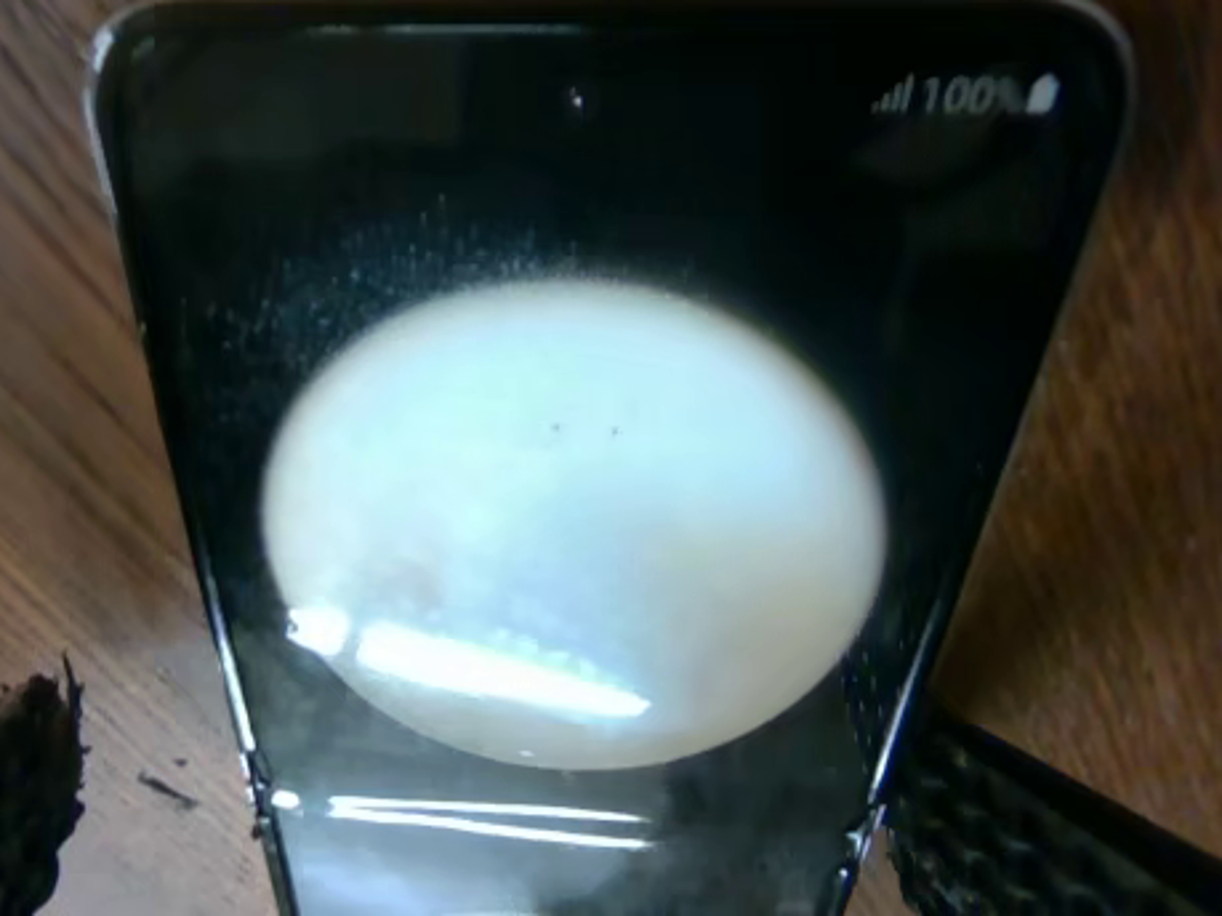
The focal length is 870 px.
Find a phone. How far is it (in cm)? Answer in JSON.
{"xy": [794, 169], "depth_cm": 6.0}
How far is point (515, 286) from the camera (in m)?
0.07
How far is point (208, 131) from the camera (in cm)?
6.5
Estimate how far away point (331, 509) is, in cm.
7.8
